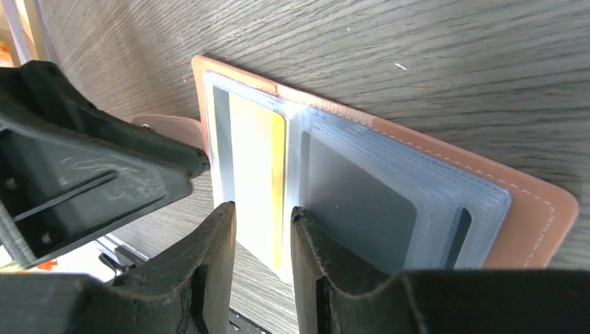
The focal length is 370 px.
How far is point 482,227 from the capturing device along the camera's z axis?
0.10 meters

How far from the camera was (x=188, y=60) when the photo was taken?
0.19m

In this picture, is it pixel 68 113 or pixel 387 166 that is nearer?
pixel 387 166

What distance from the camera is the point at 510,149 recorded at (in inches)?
3.81

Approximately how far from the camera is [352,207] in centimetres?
13.4

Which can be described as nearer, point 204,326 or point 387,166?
point 204,326

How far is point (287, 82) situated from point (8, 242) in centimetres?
14.3

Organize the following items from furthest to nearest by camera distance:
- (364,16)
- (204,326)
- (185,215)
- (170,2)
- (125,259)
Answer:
(125,259) → (185,215) → (170,2) → (364,16) → (204,326)

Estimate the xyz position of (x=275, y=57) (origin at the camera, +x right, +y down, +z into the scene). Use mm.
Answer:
(-8, -43, 144)

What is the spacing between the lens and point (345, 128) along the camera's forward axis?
0.13 metres

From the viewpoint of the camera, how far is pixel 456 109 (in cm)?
10.3

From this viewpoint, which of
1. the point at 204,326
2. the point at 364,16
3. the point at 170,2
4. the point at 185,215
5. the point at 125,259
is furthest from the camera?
the point at 125,259

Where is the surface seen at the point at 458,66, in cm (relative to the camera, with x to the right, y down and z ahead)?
(4.2, -2.6, 9.8)

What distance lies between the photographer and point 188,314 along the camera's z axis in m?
0.06

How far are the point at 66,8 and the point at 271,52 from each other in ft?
0.87

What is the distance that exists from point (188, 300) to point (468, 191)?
0.08 meters

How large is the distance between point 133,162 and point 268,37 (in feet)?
0.28

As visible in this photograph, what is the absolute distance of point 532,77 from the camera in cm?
8.8

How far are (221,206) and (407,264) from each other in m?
0.07

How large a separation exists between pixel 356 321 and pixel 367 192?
81mm

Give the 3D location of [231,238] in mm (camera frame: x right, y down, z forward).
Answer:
(-22, 25, 126)

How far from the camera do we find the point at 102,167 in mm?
165

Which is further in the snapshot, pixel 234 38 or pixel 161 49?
pixel 161 49
